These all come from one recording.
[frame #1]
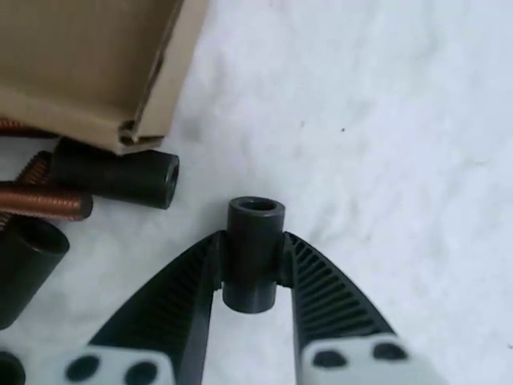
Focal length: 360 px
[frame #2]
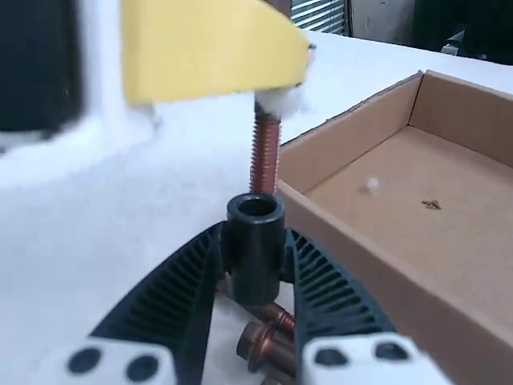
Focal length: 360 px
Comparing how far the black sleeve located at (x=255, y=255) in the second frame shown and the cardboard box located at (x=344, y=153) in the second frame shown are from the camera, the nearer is the black sleeve.
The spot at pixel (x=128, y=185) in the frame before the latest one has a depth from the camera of 0.111 meters.
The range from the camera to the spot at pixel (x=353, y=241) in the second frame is 0.142 meters.
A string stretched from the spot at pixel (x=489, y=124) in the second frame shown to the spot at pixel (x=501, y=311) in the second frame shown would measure 0.121 meters.
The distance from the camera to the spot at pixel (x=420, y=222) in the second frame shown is 0.200 meters.
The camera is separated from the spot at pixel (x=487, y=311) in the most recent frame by 0.157 meters.
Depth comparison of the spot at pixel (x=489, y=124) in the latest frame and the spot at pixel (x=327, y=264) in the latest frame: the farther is the spot at pixel (x=489, y=124) in the latest frame.
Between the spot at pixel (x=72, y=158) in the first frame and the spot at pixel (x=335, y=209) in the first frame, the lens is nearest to the spot at pixel (x=72, y=158) in the first frame.
